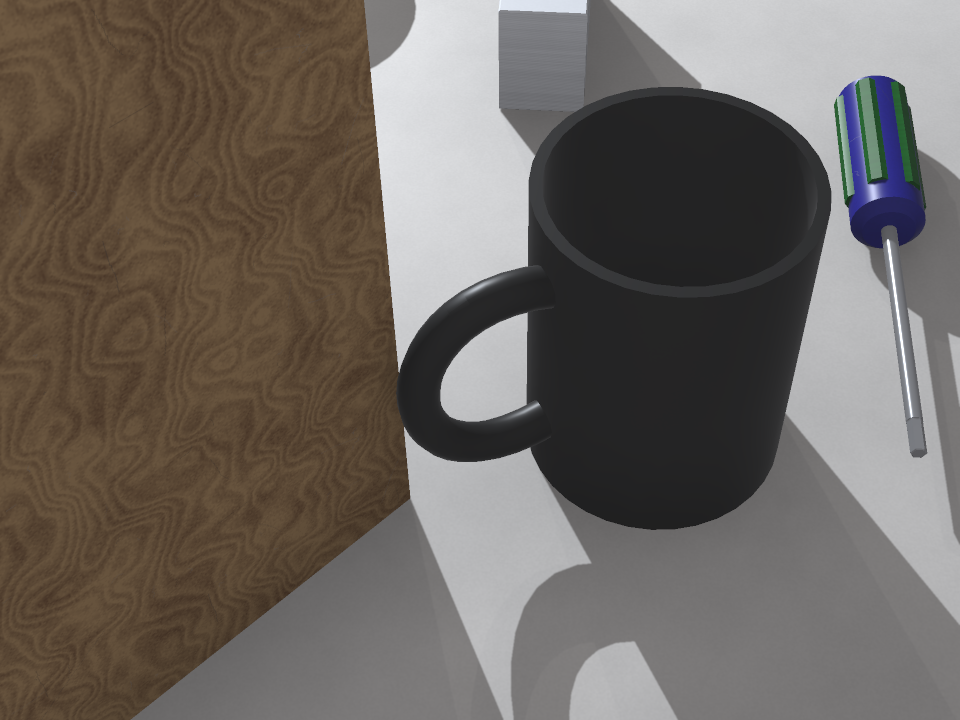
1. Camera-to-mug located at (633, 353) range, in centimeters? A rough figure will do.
33 centimeters
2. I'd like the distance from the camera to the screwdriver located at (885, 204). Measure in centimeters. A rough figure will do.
42 centimeters
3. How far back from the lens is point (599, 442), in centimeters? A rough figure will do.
36 centimeters
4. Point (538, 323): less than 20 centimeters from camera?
no
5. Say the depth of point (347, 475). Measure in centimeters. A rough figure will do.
36 centimeters
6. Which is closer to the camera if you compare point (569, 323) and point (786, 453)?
point (569, 323)
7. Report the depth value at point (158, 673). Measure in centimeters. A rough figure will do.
35 centimeters
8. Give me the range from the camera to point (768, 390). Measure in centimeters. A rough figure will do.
35 centimeters
